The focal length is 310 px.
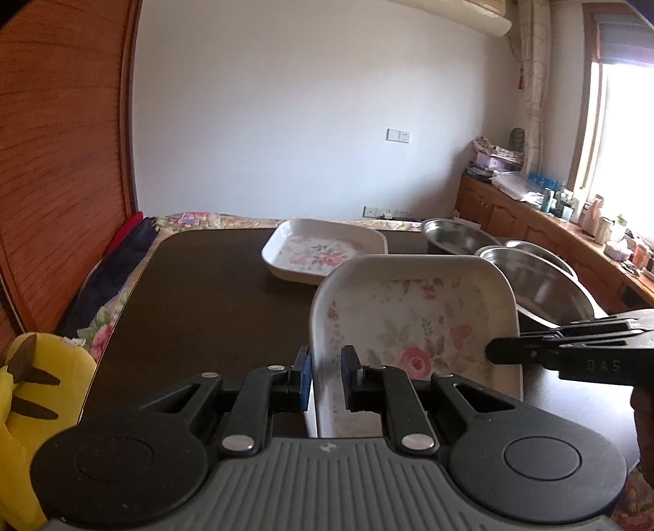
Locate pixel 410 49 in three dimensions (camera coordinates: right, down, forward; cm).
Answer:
(51.3, -154.5, 152.1)

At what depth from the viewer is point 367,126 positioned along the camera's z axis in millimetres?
1789

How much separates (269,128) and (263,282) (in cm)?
172.7

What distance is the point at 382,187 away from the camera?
2031 mm

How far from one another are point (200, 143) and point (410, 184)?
1.454 metres

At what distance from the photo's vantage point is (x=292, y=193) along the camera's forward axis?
196.5 centimetres

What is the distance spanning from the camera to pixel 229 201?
1916 millimetres

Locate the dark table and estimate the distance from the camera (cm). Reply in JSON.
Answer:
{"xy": [196, 286], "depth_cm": 30.4}

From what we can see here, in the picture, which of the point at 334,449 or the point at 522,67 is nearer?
the point at 334,449

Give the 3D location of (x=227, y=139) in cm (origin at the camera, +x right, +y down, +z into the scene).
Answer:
(-66.0, -91.7, 169.9)

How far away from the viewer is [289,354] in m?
0.241

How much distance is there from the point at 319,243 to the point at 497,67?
7.594 ft

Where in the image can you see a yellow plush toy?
(36, 408)

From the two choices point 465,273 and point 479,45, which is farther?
point 479,45

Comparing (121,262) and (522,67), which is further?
(522,67)

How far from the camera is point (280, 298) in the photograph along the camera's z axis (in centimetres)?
30.2

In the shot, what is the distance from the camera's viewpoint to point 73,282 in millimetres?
615

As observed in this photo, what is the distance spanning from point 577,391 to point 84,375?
2.190 ft

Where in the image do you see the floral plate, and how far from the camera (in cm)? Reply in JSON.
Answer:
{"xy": [413, 326], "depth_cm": 17.3}

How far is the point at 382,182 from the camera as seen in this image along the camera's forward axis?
79.30 inches
